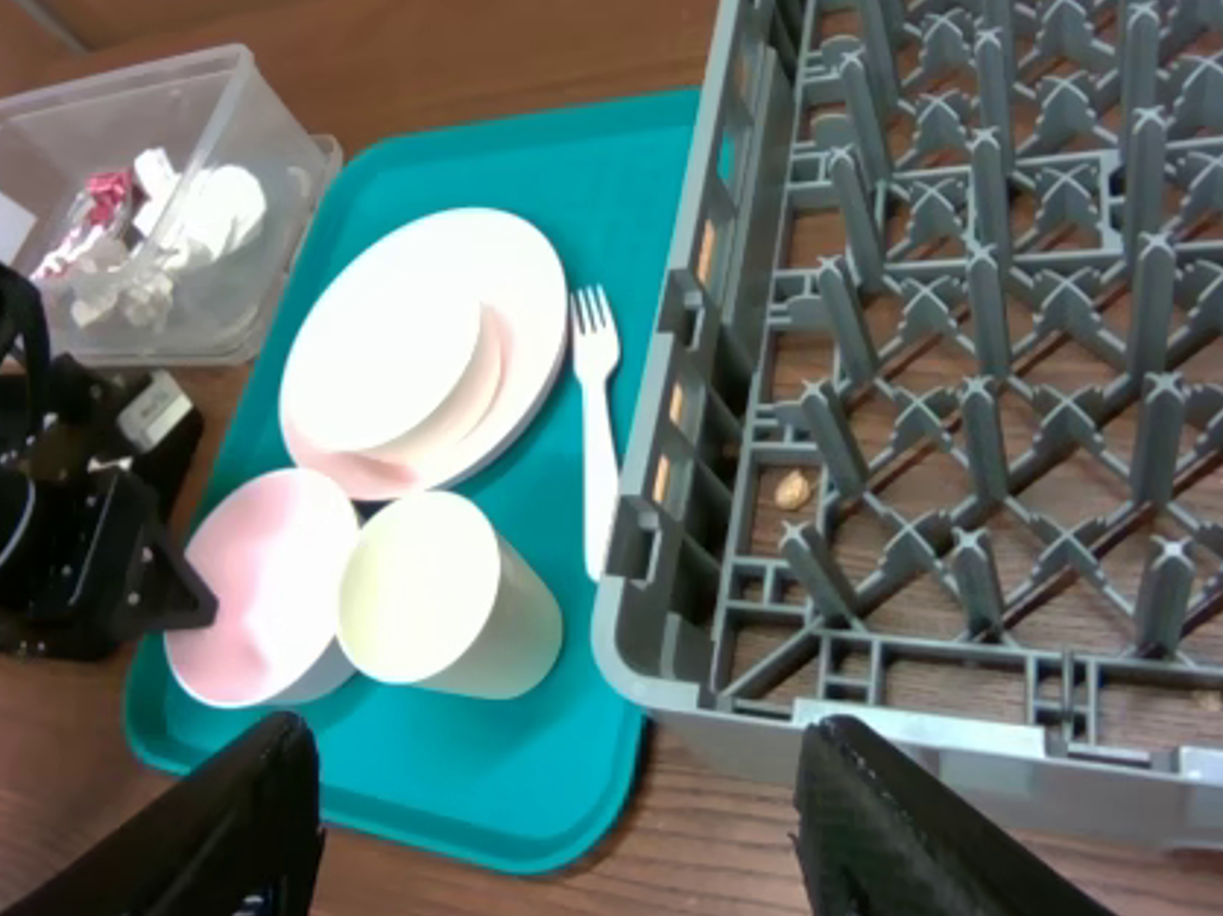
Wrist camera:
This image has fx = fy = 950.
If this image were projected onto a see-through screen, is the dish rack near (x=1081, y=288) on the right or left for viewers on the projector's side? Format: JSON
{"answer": "right"}
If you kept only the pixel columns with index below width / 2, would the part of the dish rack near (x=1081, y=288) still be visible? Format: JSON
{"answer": "no"}
